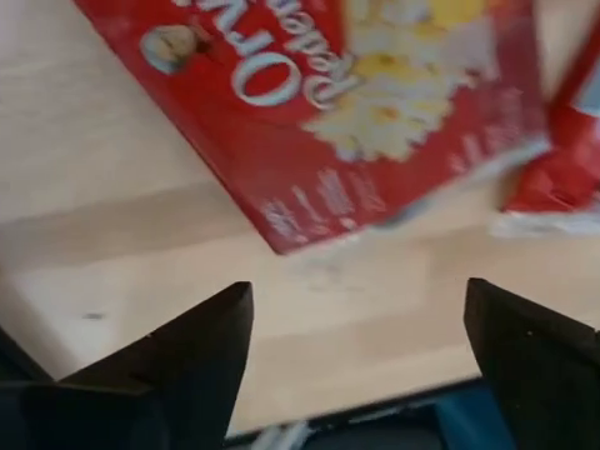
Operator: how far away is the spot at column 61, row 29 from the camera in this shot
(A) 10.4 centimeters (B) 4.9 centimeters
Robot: A
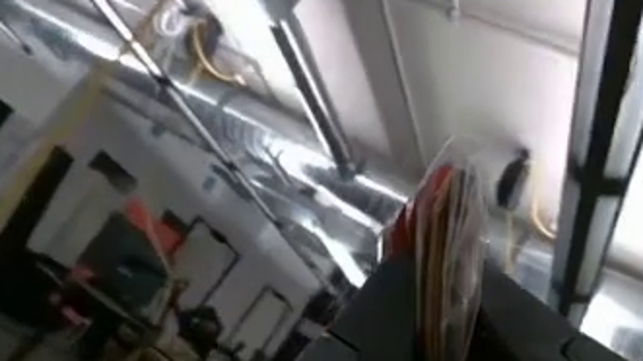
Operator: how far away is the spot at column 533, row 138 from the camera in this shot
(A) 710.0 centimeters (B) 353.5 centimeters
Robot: B
